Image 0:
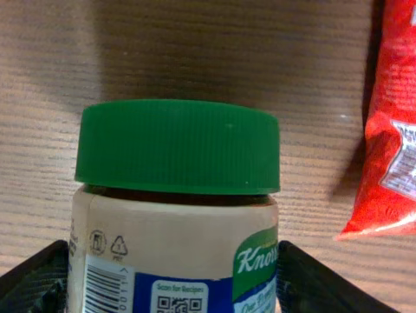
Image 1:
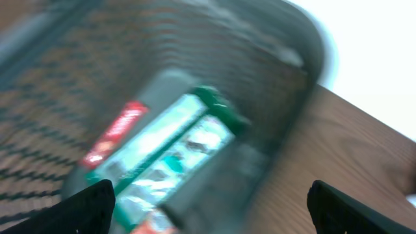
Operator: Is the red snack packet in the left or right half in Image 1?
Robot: left
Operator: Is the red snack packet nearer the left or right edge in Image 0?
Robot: right
